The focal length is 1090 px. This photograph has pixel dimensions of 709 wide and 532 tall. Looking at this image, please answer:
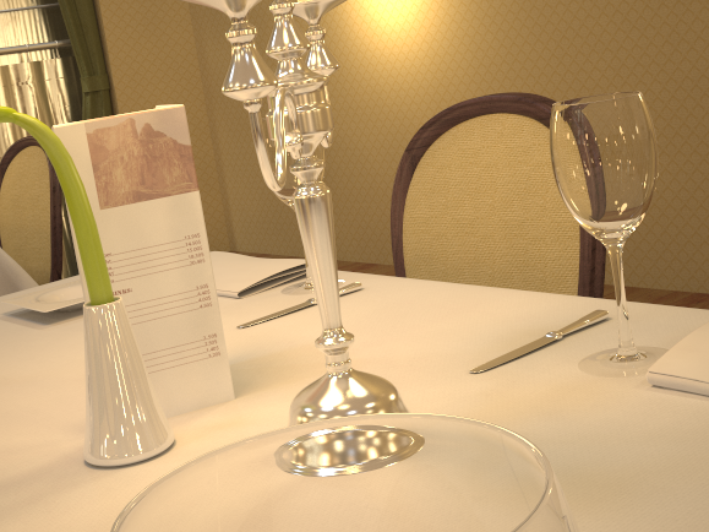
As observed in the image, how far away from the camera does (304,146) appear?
781 mm

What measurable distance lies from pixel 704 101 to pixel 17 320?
2.87 meters

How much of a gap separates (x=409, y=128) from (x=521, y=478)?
4.80 meters

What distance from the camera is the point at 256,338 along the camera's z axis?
121 cm

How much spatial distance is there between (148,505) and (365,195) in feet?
16.9

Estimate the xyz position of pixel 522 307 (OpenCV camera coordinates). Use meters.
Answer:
(0.18, 0.04, 1.18)

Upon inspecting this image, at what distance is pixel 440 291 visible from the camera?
1307 millimetres

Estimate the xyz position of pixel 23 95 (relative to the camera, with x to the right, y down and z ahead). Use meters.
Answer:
(-1.77, -0.92, 5.76)

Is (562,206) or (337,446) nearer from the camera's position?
(337,446)

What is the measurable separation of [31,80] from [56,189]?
3082 millimetres

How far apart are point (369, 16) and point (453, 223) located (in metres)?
3.43

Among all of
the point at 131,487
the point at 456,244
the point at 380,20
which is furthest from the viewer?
the point at 380,20

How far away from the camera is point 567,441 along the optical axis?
790 millimetres

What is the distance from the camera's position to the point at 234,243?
6.37 meters

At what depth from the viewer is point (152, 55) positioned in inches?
237

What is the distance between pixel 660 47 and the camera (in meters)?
3.83

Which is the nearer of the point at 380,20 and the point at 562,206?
the point at 562,206

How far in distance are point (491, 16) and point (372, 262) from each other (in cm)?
149

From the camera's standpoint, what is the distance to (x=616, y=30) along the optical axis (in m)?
3.95

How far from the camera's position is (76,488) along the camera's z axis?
847 millimetres

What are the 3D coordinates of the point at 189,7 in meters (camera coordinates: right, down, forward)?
(-0.95, -1.48, 6.14)

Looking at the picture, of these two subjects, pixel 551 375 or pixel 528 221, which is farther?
pixel 528 221

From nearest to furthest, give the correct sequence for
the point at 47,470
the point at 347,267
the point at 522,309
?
the point at 47,470
the point at 522,309
the point at 347,267
